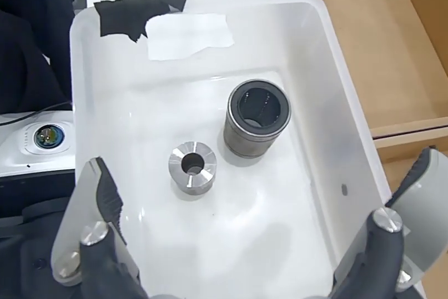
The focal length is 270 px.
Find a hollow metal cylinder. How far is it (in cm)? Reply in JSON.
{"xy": [257, 108], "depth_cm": 23.8}
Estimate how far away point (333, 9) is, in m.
0.344
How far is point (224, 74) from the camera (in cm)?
29.3
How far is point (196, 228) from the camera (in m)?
0.244
